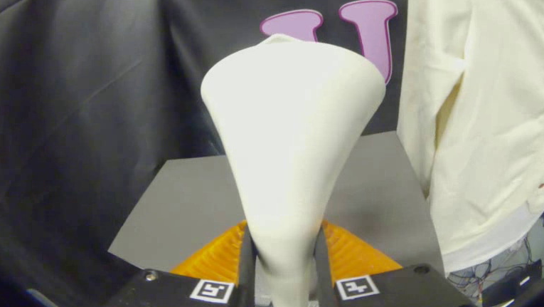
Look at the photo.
### Which is nearer in depth, pixel <455, 169> or the grey counter at <183, 203>?
pixel <455, 169>

### Measure the straight-line distance from pixel <450, 61> to the grey counter at <183, 203>. Give it in cm.
44.4 cm

### Find the real distance, not the image one, between pixel <424, 80> and pixel <455, 169>. Give it in cm.
13.0 cm

### Estimate how far from the lens pixel <367, 150> is. Give it in cm.
35.3 cm

### Along the viewing direction, how far away is pixel <424, 80>? Give it in cm.
20.0 cm

